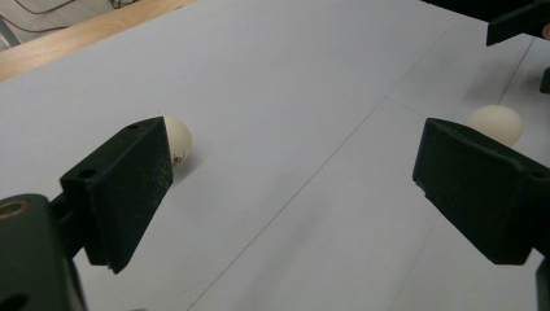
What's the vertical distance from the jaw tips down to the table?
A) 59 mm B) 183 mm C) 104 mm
C) 104 mm

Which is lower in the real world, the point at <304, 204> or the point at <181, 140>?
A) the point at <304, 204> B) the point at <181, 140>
A) the point at <304, 204>

